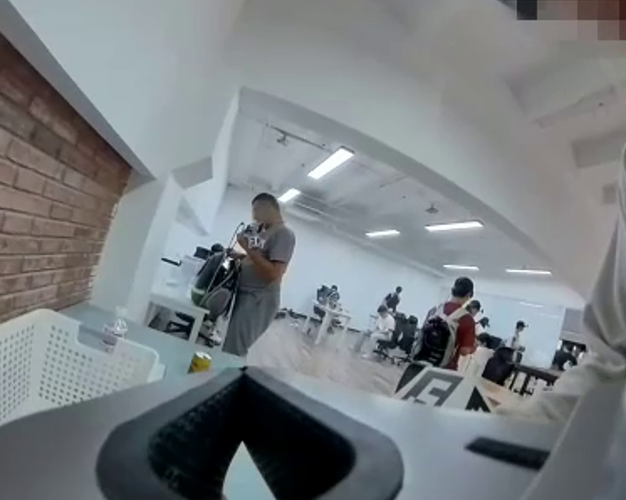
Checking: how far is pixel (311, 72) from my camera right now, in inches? 57.4in
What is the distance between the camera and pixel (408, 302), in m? 6.278m
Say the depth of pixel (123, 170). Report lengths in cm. 90.5cm
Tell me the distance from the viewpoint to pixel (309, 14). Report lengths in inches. 57.4in
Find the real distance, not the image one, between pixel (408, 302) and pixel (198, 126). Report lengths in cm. 625.0cm
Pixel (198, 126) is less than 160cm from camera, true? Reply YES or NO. YES
